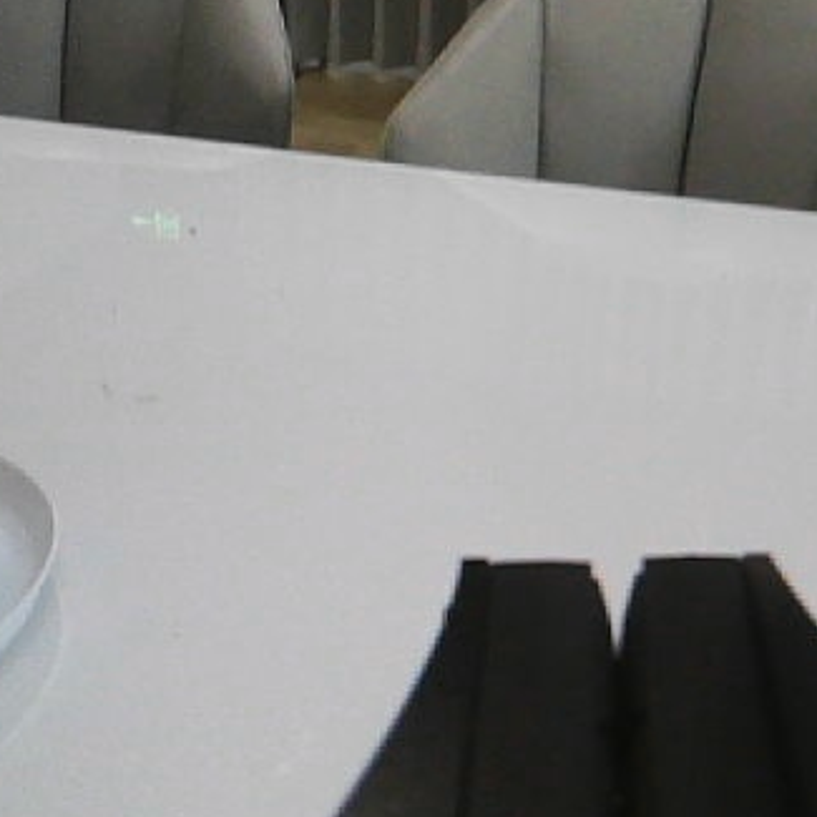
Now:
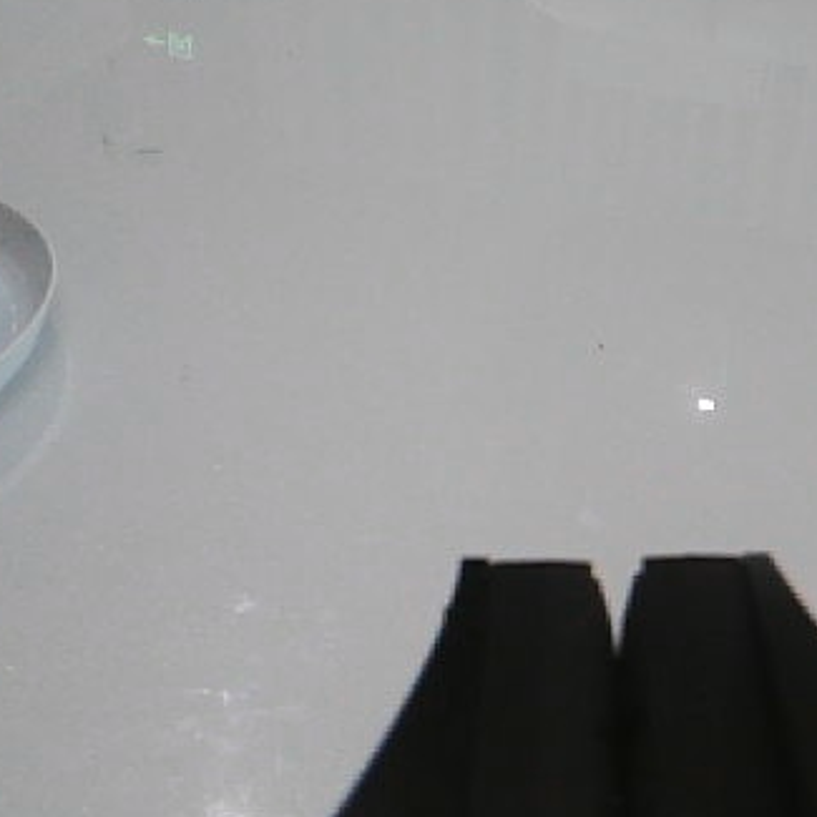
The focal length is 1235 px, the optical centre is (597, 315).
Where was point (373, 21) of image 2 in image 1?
[361, 260]
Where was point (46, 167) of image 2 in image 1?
[49, 416]
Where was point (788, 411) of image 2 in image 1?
hidden
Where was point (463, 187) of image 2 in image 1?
[445, 429]
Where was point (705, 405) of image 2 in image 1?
hidden
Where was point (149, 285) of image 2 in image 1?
[144, 537]
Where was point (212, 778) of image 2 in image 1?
out of view
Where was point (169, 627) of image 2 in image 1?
out of view
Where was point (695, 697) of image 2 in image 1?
on the gripper
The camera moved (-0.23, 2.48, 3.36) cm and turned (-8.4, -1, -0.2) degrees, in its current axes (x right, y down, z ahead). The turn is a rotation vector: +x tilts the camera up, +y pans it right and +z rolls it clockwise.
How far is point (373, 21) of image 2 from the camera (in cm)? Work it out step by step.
In image 1: (361, 260)
Lens distortion: small
With the camera's turn undone = (361, 260) rotated by (8.4, 1, 0.2) degrees = (380, 76)
Disparity in y = 76 − 21 = 55 px
Pixels from centre = 76 − 315 = -239 px
Depth = (focal length × move down − pixels from centre × move ahead) ÷ disparity = (1235 × 2.48 − (-239) × 3.36) ÷ 55 = (3062.8 − (-803.04)) ÷ 55 = 3865.84 ÷ 55 = 70.3 cm
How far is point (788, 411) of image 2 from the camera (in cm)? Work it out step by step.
In image 1: hidden, so can't triangulate
Estimated depth ≈ 41.8 cm
